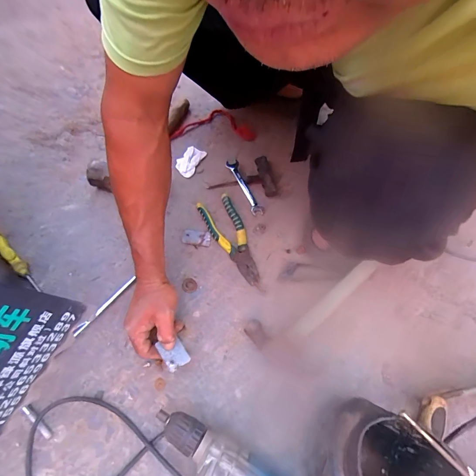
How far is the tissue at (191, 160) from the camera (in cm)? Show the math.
Opposite edges: (197, 148), (180, 174)
Physical span across the line of sight ≈ 6.8 cm
Span in pixels = √((197 - 180)² + (174 - 148)²) = 31 px
Focal length ≈ 310 px
Depth = focal length · physical span / span in pixels = 310 · 6.8 / 31 = 68.0 cm
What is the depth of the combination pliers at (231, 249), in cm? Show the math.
Opposite edges: (197, 203), (259, 283)
Physical span across the line of sight ≈ 19.3 cm
Span in pixels = √((259 - 197)² + (283 - 203)²) = 101 px
Depth = focal length · physical span / span in pixels = 310 · 19.3 / 101 = 59.2 cm
